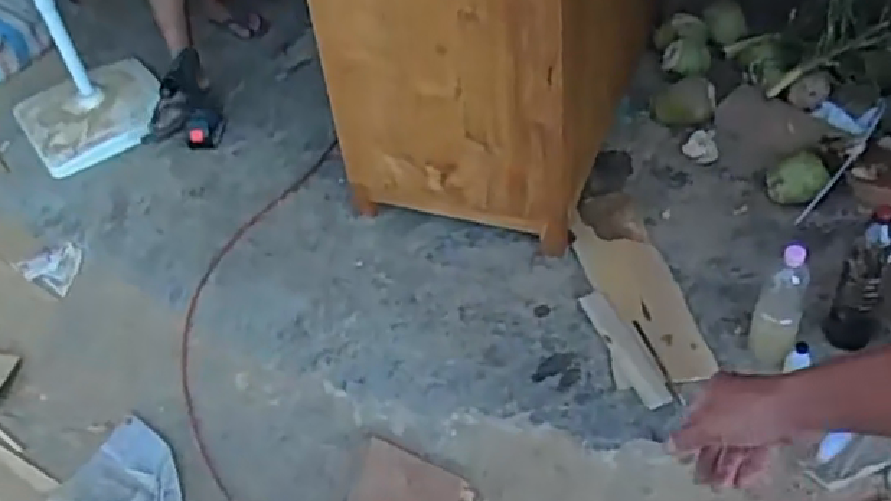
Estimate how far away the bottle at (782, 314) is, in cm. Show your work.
Edges: (795, 244), (763, 368)
Actual span ≈ 22.8 cm
Span in the image = √((795 - 763)² + (368 - 244)²) = 128 px
Focal length ≈ 860 px
Depth = focal length · actual span / span in the image = 860 · 22.8 / 128 = 153.2 cm
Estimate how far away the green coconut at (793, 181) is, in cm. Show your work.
Edges: (767, 196), (824, 164)
Actual span ≈ 13.9 cm
Span in the image = √((824 - 767)² + (196 - 164)²) = 65 px
Depth = focal length · actual span / span in the image = 860 · 13.9 / 65 = 183.9 cm
